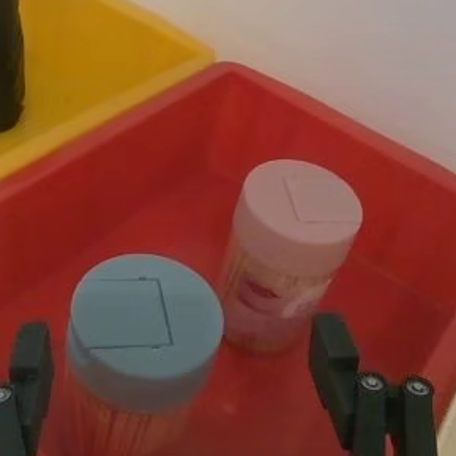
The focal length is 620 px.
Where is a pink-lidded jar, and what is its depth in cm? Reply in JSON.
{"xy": [297, 220], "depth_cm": 25.8}
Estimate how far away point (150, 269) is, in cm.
21.7
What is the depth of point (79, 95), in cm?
43.8
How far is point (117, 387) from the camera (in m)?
0.192
